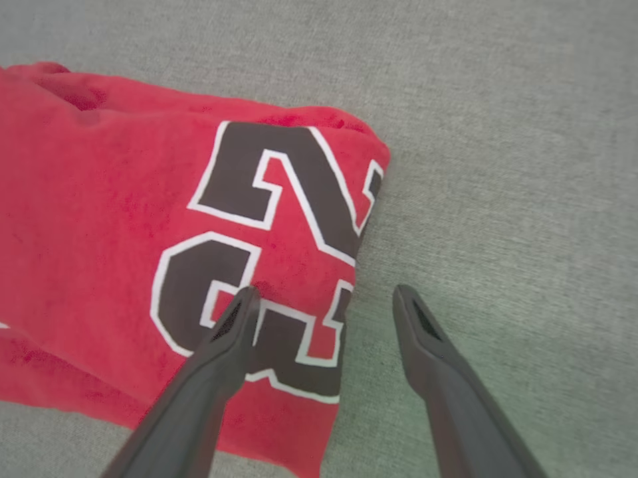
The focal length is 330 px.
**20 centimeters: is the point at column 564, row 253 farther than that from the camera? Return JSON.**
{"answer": false}

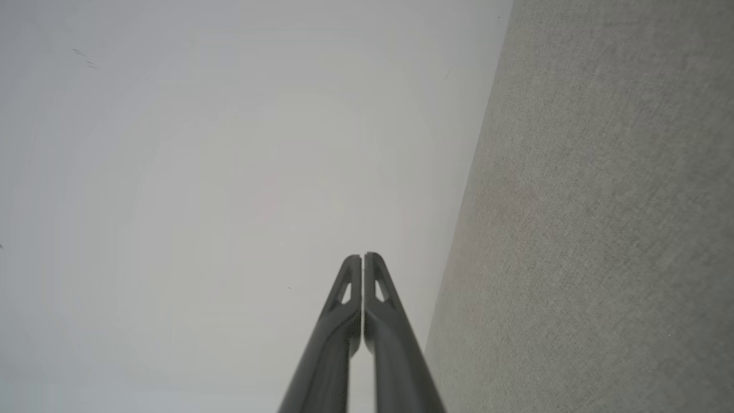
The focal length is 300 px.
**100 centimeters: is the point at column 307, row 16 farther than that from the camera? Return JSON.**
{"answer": false}

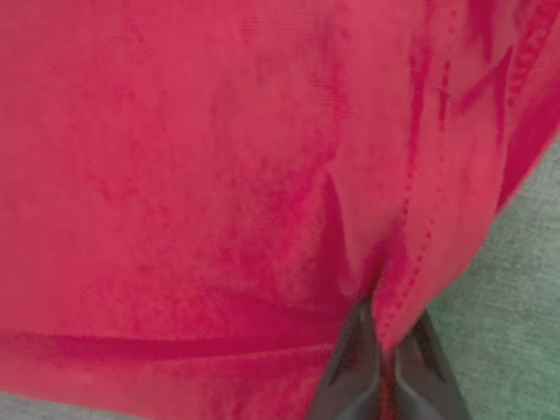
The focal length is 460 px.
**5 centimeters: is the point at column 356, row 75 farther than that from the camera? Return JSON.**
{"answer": true}

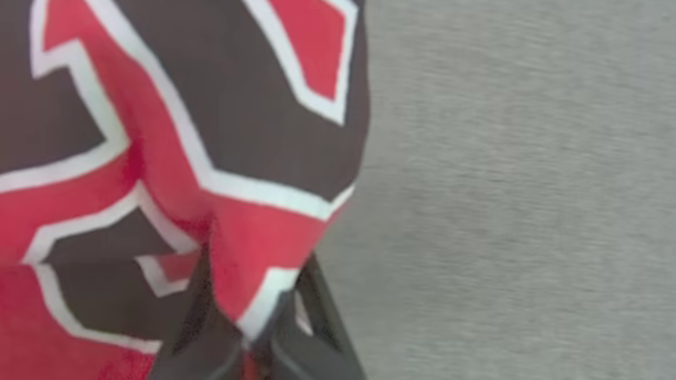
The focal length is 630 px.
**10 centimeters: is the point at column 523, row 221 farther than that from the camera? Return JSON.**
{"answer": true}

